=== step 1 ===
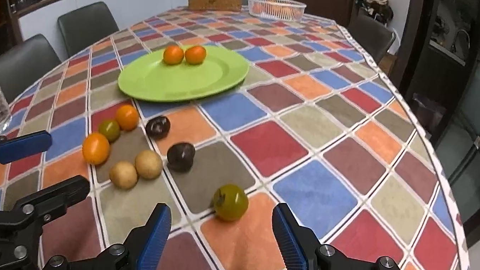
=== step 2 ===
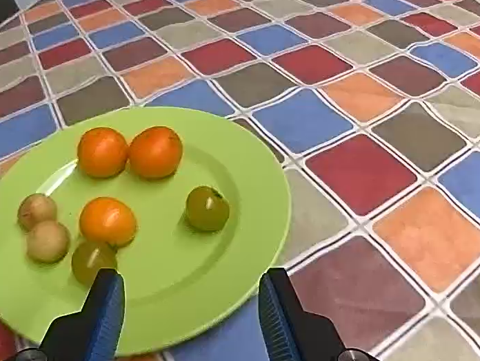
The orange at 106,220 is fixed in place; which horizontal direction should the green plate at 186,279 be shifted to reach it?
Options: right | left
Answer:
left
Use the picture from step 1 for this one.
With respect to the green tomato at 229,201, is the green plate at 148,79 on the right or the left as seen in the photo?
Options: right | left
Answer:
left
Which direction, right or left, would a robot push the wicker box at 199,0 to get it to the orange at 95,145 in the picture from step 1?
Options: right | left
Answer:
left
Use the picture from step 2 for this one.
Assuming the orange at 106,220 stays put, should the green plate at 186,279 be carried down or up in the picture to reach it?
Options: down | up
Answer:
up
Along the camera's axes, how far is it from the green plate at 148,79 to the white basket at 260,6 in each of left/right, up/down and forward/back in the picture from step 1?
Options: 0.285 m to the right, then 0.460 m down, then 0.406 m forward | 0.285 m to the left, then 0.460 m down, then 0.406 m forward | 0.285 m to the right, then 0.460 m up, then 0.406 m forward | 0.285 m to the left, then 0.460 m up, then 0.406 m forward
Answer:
0.285 m to the right, then 0.460 m up, then 0.406 m forward
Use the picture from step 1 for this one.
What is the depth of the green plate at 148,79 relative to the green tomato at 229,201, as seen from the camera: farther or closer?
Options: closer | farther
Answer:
farther
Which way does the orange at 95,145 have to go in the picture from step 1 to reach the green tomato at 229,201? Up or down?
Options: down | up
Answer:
down
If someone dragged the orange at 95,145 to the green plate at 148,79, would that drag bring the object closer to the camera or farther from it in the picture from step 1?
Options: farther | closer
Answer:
farther
